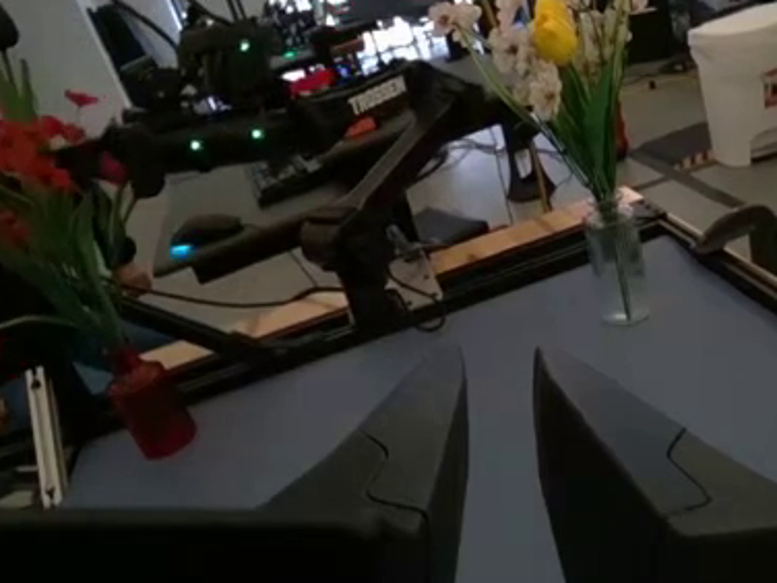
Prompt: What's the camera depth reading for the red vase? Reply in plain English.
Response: I'd say 68.9 centimetres.

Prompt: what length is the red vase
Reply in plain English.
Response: close to 12.2 centimetres

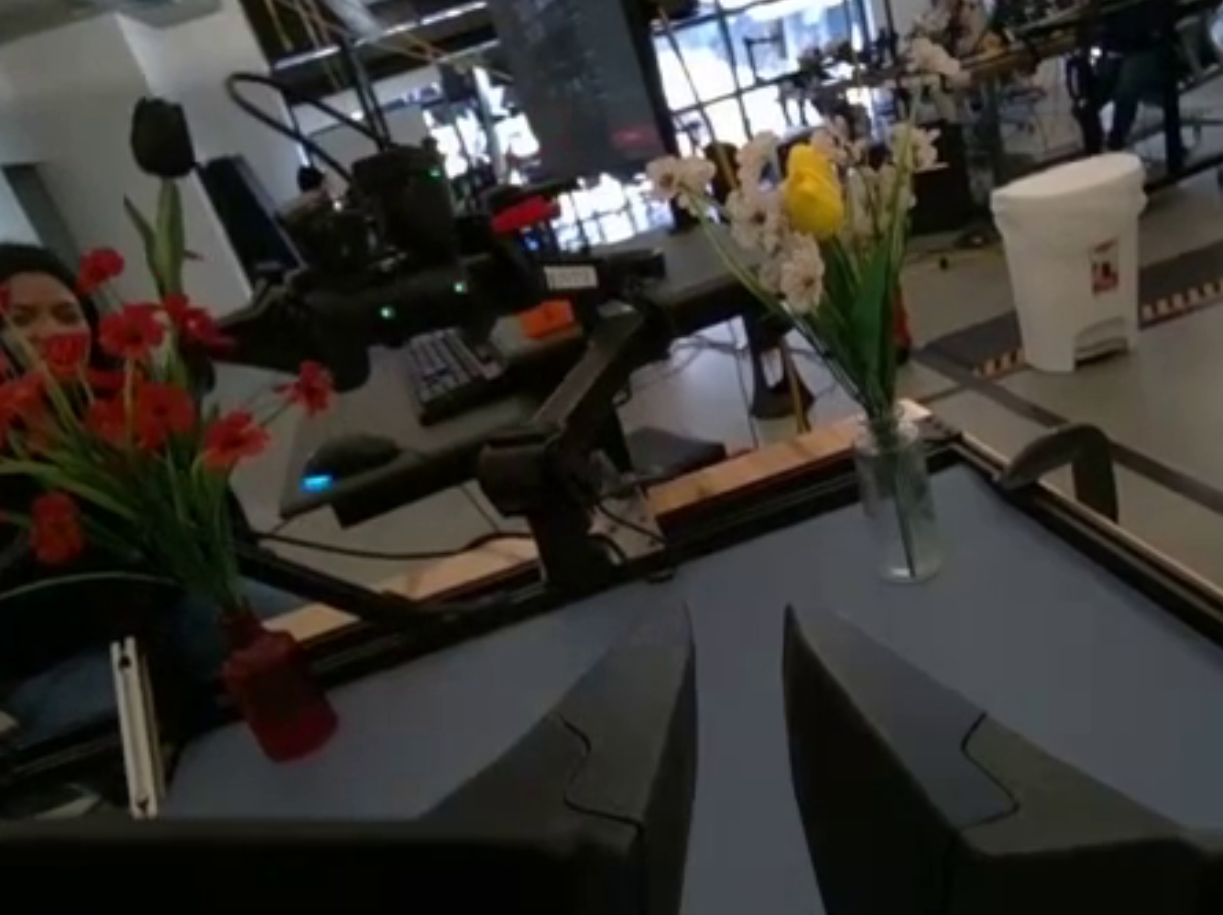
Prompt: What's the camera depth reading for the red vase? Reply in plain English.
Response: I'd say 69.0 centimetres.

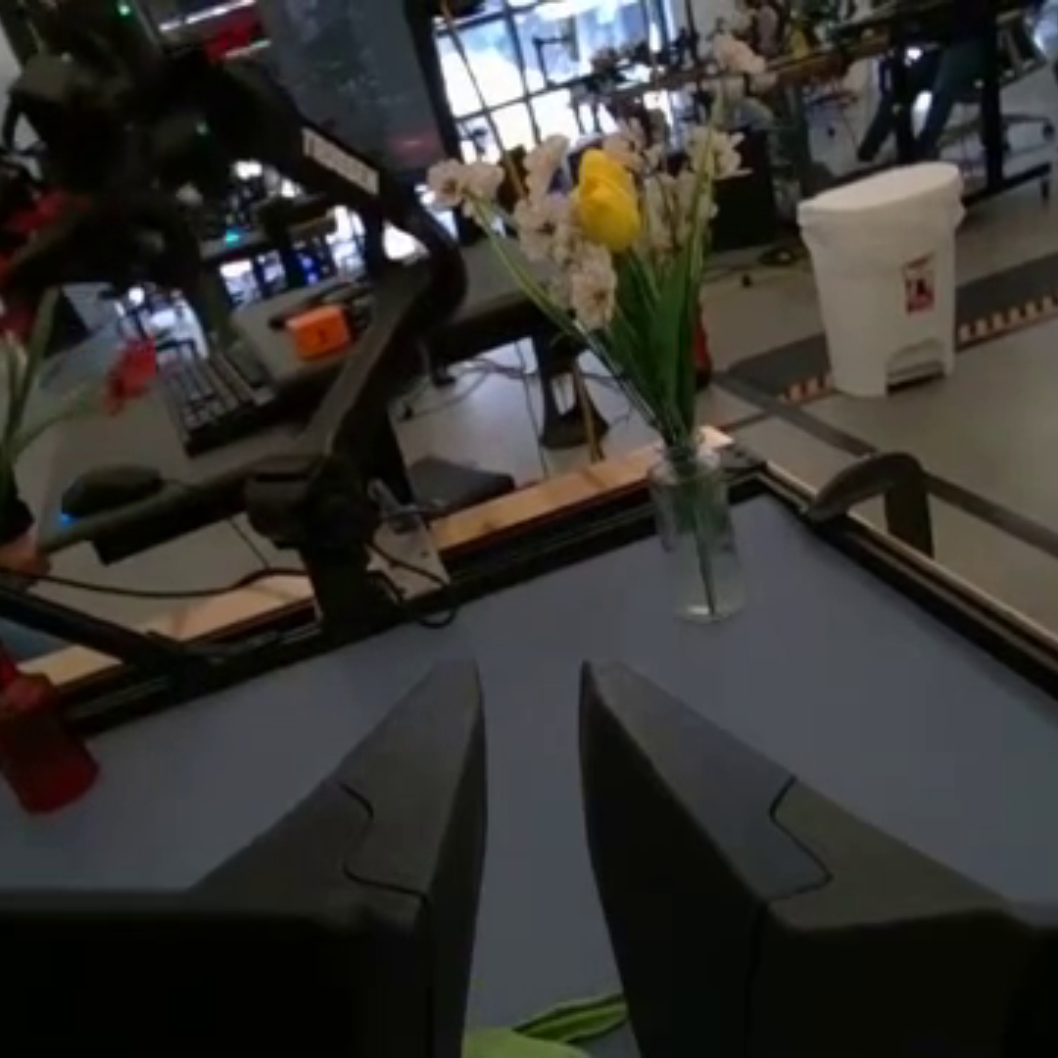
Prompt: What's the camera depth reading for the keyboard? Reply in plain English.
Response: I'd say 127.0 centimetres.

